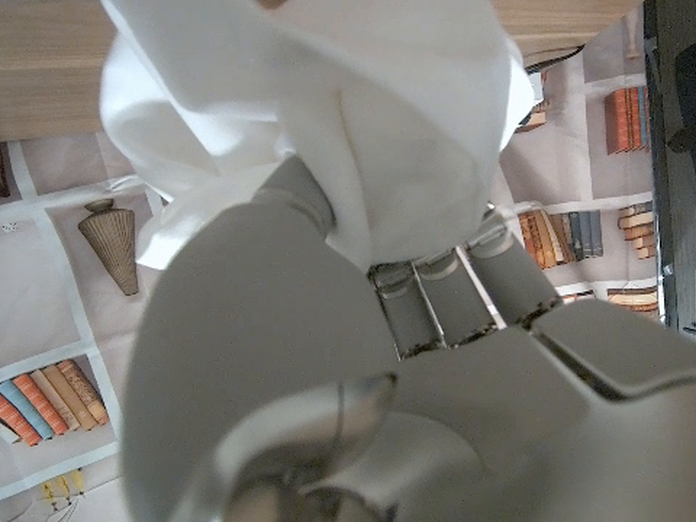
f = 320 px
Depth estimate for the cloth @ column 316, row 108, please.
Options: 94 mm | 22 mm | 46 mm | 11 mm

94 mm

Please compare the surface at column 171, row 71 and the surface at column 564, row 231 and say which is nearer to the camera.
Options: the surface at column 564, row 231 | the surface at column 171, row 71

the surface at column 171, row 71

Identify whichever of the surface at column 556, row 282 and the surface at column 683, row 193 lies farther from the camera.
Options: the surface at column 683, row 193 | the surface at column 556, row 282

the surface at column 683, row 193

